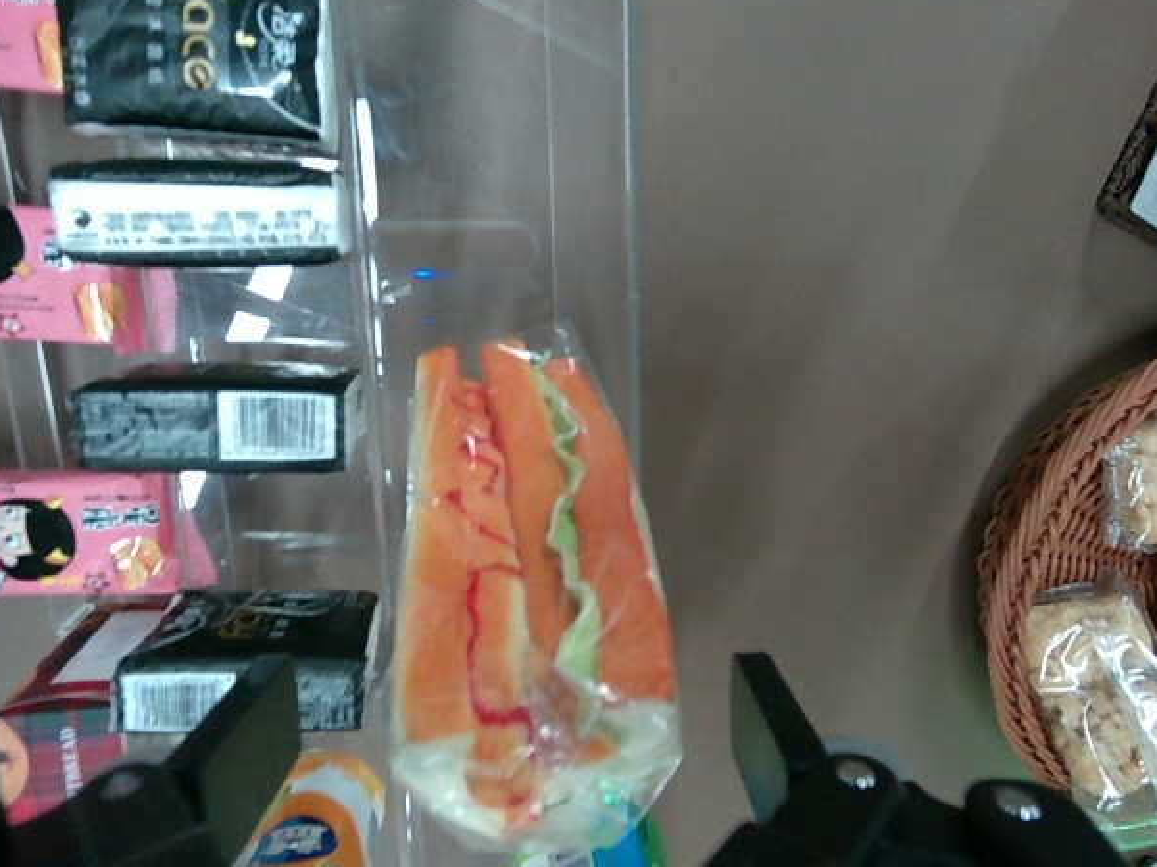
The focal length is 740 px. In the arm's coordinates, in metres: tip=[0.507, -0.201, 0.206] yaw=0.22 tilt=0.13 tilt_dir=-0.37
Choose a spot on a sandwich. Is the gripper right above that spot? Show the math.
Sandwich: at (531, 579)
Where the gripper would land: (521, 661)
Offset right in the image ≈ 0.002 m
Offset up in the image ≈ 0.024 m
Image right, in the arm's axes = (cos(yaw), sin(yaw)) = (cos(0.22), sin(0.22)) = (0.976, 0.218)
Image up, in the arm's axes = (-sin(yaw), cos(yaw)) = (-0.218, 0.976)
Move = offset right * image right + offset up * image up = 0.002 * (0.976, 0.218) + 0.024 * (-0.218, 0.976) = (-0.003, 0.024) m
Target = tip + move = (0.507, -0.201) + (-0.003, 0.024) = (0.504, -0.177) m
Distance to move = sqrt((-0.003)^2 + 0.024^2) = 0.024 m
Lined up (within 0.02 m)? 0.024 >= 0.02, so no
